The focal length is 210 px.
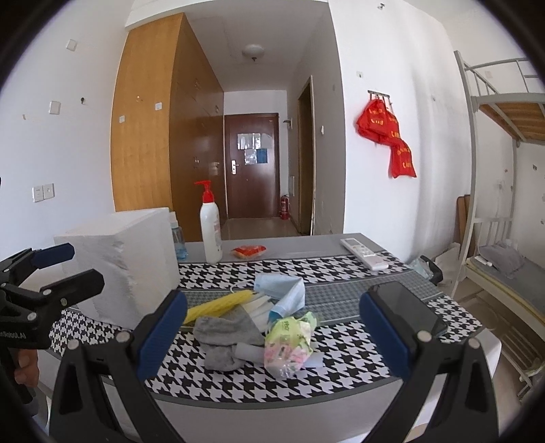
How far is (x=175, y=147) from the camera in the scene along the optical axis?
143.0 centimetres

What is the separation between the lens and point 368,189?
138.7cm

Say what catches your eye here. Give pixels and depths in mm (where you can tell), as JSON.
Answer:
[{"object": "bunk bed", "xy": [500, 266]}, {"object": "yellow sponge cloth", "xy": [218, 305], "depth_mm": 289}, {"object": "houndstooth tablecloth", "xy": [340, 371], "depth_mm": 196}, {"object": "grey sock", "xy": [226, 342], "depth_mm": 239}, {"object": "black phone", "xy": [405, 306], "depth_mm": 279}, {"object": "remote", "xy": [364, 253], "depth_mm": 473}]

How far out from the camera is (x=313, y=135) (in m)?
2.025

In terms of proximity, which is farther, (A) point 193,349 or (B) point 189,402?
(A) point 193,349

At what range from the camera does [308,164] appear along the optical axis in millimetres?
2729

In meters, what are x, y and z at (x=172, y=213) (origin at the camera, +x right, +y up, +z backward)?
(-0.254, 0.046, -0.487)

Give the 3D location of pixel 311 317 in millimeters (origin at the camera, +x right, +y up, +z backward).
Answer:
(50, -110, -251)

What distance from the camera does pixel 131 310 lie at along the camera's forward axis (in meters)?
0.236

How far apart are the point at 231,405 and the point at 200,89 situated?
8.600ft

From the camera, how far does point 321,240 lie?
0.632 meters

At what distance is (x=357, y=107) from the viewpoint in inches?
47.34

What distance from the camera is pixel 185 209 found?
1.728 m

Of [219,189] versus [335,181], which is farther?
[219,189]

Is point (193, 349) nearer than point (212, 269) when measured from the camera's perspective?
Yes

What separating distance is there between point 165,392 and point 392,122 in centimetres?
165.7

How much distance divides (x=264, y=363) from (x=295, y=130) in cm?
317.0

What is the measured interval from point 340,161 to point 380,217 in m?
0.526
